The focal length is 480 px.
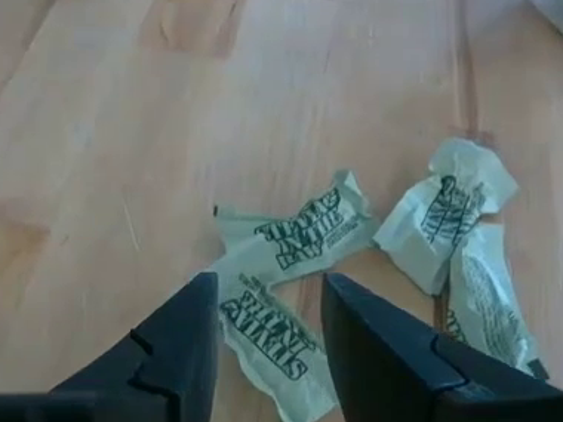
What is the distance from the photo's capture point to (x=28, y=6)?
21.2 cm

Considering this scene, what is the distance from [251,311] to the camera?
0.471ft

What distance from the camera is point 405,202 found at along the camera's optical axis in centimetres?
16.7

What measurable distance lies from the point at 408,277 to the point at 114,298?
3.81 inches

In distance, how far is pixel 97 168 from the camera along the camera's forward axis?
174mm

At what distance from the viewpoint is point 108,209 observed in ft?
0.544

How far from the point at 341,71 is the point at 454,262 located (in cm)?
9.5

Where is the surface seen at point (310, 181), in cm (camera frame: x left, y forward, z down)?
(-1.0, 18.0, -1.1)

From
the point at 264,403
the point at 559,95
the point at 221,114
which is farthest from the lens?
the point at 559,95

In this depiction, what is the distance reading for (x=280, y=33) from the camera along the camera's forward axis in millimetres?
217

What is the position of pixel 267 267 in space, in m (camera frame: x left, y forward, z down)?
(0.005, 0.156, 0.018)

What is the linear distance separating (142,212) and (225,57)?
82 millimetres

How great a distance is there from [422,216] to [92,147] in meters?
0.122

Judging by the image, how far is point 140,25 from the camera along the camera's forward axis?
211mm

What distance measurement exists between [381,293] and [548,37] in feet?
0.501

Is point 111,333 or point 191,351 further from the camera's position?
point 111,333

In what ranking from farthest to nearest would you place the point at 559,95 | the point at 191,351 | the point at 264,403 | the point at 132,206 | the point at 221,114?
the point at 559,95 > the point at 221,114 > the point at 132,206 > the point at 264,403 > the point at 191,351

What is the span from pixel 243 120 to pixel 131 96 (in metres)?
0.047

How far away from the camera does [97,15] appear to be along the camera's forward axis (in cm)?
21.3

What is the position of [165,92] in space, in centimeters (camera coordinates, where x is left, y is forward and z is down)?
(4.8, 19.4, -4.8)

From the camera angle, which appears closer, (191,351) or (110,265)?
(191,351)

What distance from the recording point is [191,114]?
0.190 meters

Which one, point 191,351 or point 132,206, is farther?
point 132,206
